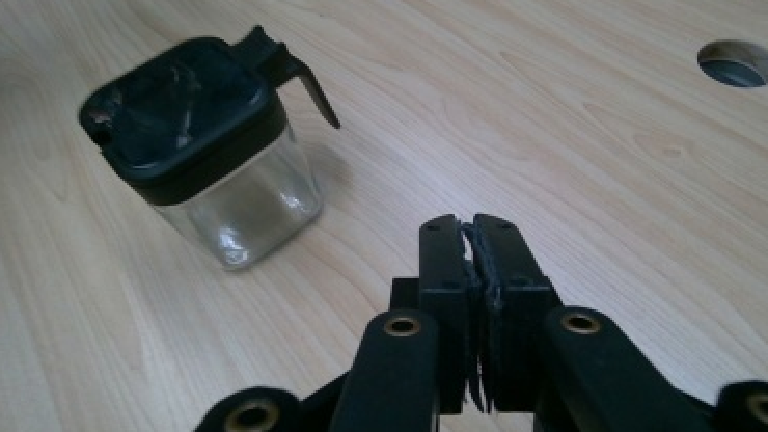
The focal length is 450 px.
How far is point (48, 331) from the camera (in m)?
0.240
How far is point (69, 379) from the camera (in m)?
0.225
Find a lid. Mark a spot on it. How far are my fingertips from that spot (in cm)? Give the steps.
Where the fingertips would meet: pixel (462, 246), depth ≈ 11.2 cm
Lid: pixel (187, 115), depth ≈ 19.1 cm
Ahead = object depth - fingertip depth = 19.1 - 11.2 = 7.9 cm
Right of the fingertips ≈ -11.0 cm
Down from the fingertips ≈ -5.1 cm
Straight-line distance = √(ahead² + right² + down²) = √(7.9² + (-11.0)² + (-5.1)²) = 14.5 cm
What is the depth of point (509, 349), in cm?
7.7
